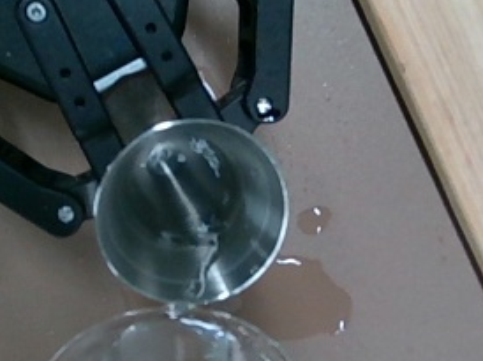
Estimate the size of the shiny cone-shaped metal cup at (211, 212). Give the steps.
Physical size ≈ 4.3 cm
Endpoints: (96, 212), (286, 212)
Size in the image = 286 − 96 = 190 px
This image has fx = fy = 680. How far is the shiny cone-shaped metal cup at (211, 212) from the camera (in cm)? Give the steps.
Depth = focal length × physical size ÷ size in the image = 680 × 4.3 ÷ 190 = 15.4 cm
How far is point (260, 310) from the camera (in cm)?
30.0
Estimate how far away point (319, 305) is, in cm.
30.1
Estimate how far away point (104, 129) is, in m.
0.177
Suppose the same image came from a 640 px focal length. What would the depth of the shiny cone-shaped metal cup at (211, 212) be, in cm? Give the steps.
Depth = focal length × physical size ÷ size in the image = 640 × 4.3 ÷ 190 = 14.5 cm
